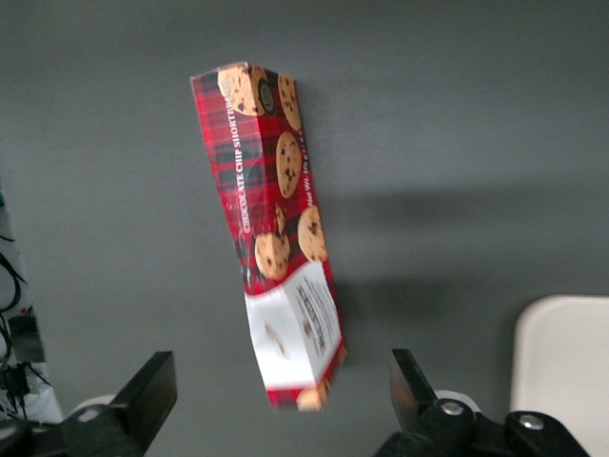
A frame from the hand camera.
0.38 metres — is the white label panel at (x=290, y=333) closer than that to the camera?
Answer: Yes.
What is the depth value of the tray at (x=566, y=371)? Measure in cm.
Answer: It's 31.5 centimetres away.
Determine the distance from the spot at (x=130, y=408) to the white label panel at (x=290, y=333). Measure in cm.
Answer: roughly 14.7 centimetres
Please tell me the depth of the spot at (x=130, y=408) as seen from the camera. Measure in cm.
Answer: Its depth is about 11.3 centimetres.
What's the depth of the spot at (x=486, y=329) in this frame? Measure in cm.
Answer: The depth is 32.7 centimetres.
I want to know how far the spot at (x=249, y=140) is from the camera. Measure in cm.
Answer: Estimated at 23.3 centimetres.
